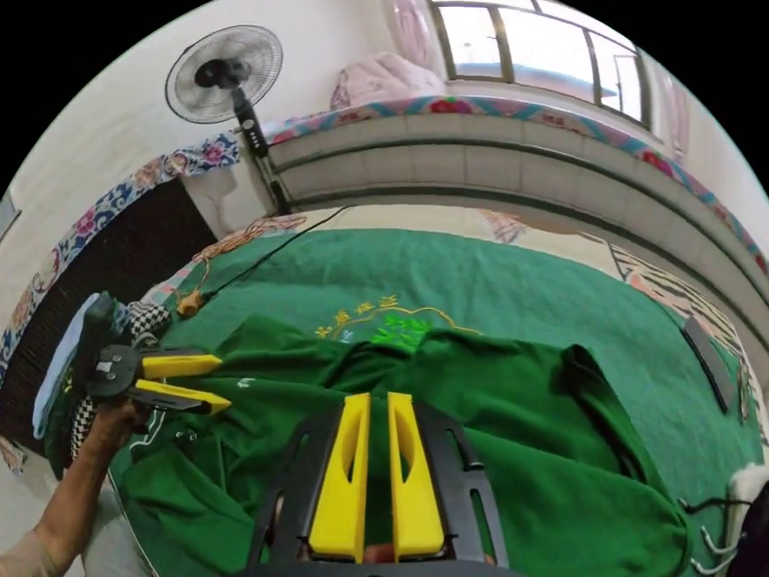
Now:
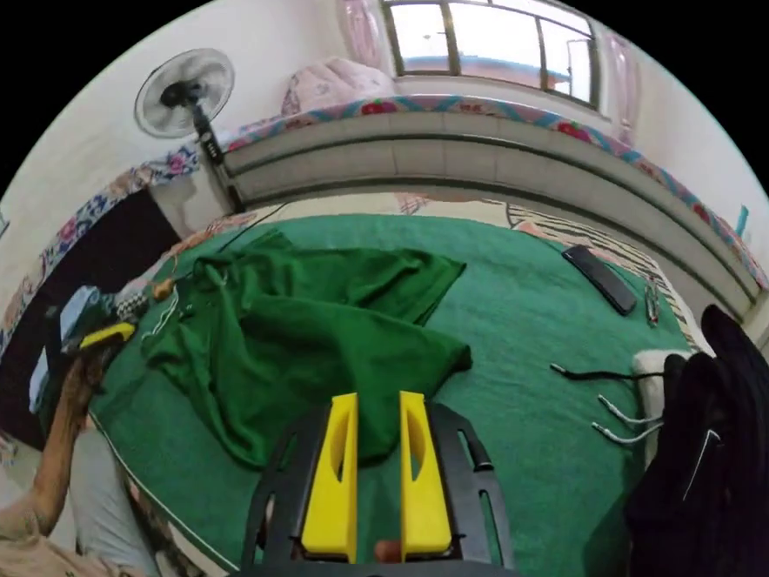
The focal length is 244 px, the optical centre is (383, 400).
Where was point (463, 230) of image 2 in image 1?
[584, 281]
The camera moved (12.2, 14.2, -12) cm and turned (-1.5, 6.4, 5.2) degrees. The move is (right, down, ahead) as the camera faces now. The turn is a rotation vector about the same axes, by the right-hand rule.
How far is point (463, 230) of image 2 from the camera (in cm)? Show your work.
Same point in image 1: (584, 281)
Lens distortion: too large to triangulate
Estimated depth ≈ 47.9 cm
